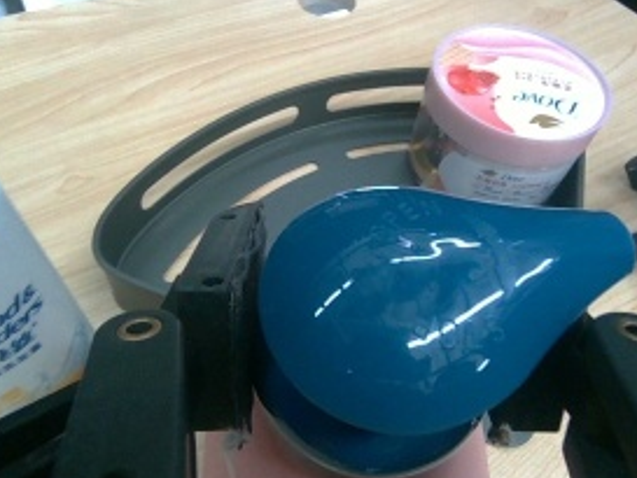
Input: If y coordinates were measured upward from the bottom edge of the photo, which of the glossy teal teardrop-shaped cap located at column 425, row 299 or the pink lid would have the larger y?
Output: the pink lid
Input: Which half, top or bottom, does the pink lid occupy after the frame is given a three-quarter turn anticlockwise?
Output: bottom
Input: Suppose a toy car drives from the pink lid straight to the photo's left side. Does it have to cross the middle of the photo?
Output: yes
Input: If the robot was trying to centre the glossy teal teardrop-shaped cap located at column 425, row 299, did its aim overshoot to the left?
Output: yes
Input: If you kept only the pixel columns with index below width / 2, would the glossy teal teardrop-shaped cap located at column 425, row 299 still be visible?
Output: no
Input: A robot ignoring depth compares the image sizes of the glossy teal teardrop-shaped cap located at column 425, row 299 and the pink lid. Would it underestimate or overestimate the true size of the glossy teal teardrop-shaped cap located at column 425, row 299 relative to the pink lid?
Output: overestimate
